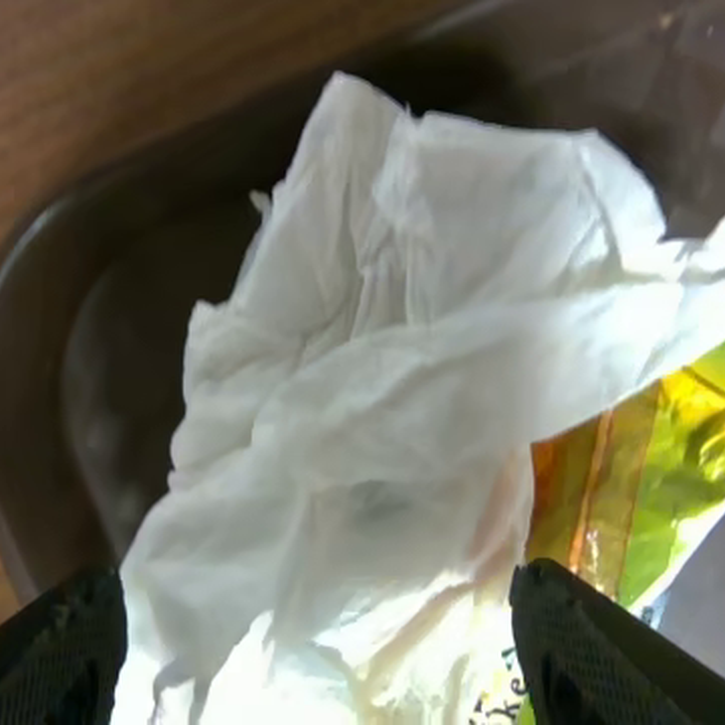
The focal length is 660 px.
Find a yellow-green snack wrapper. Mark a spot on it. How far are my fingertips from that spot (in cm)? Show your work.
Where the fingertips would meet: pixel (305, 595), depth: about 9.5 cm
Yellow-green snack wrapper: pixel (663, 474), depth: about 10.0 cm
Forward = object depth - fingertip depth = 10.0 - 9.5 = 0.5 cm
Right of the fingertips: about 5.5 cm
Down from the fingertips: about -1.7 cm
Straight-line distance = sqrt(forward^2 + right^2 + down^2) = sqrt(0.5^2 + 5.5^2 + (-1.7)^2) = 5.8 cm
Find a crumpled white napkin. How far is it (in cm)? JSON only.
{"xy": [409, 403], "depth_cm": 9.5}
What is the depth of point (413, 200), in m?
0.096
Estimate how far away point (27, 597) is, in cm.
14.5
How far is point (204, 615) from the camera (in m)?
0.099
